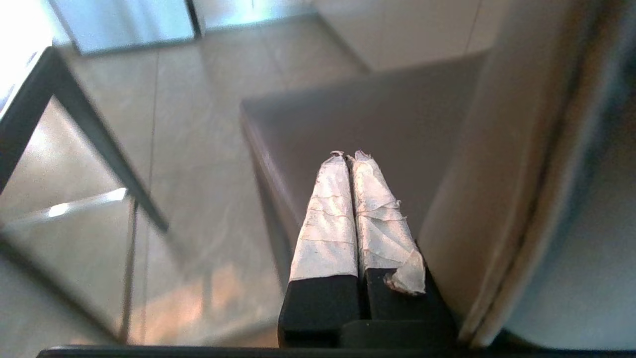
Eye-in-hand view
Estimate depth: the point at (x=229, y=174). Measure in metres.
About 1.132 m from the camera.
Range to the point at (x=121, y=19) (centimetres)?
Estimated at 168.0 cm.
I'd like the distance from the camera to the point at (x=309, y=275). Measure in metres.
That's 0.083 m.
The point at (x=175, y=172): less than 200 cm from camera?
Yes.
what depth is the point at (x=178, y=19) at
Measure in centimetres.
I'd estimate 175.7 cm.
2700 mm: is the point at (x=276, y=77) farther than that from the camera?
No.
